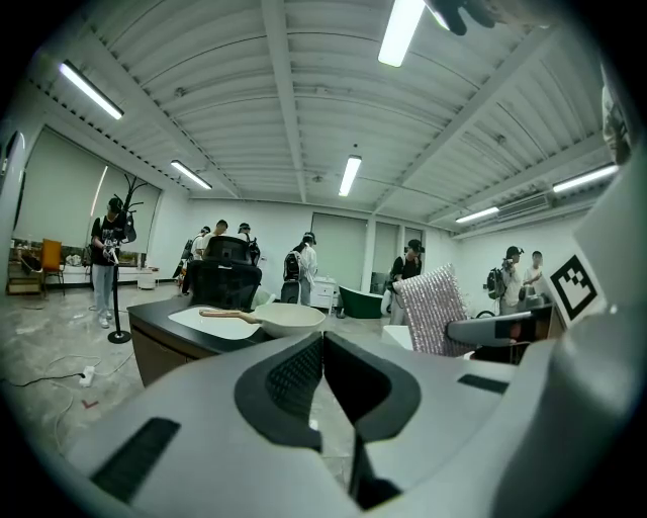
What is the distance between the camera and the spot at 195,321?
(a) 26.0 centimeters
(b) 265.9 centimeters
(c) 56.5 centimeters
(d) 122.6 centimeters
c
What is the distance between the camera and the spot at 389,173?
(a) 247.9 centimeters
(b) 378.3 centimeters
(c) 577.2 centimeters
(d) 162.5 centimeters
a
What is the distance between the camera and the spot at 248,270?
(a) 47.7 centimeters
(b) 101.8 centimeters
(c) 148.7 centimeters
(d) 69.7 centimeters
b
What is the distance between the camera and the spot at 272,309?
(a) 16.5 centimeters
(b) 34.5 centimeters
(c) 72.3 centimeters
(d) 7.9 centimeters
c
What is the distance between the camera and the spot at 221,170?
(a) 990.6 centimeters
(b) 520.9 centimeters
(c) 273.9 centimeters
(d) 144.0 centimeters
c
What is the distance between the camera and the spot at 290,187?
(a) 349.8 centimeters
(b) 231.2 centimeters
a
